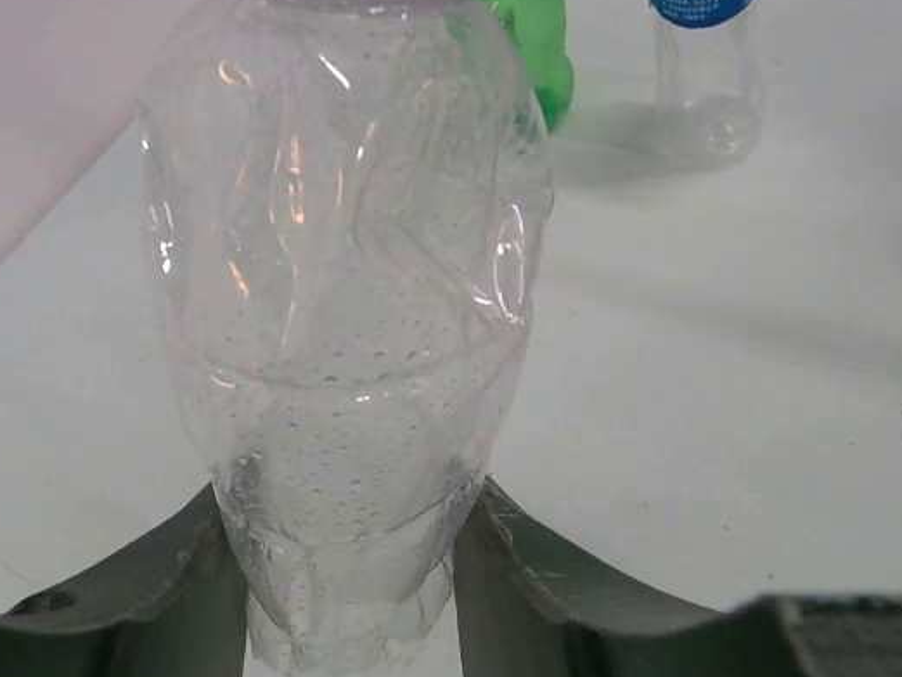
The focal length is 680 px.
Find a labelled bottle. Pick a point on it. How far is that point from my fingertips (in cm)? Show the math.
Where the fingertips would meet: pixel (357, 475), depth ≈ 14.9 cm
Labelled bottle: pixel (708, 59), depth ≈ 34.9 cm
Ahead = object depth - fingertip depth = 34.9 - 14.9 = 20.0 cm
Right of the fingertips ≈ 18.0 cm
Down from the fingertips ≈ -19.2 cm
Distance = √(ahead² + right² + down²) = √(20.0² + 18.0² + (-19.2)²) = 33.1 cm
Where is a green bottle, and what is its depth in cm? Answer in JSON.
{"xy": [527, 0], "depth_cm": 38.1}
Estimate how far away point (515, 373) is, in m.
0.361
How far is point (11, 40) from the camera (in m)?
0.558
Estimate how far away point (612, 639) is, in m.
0.056
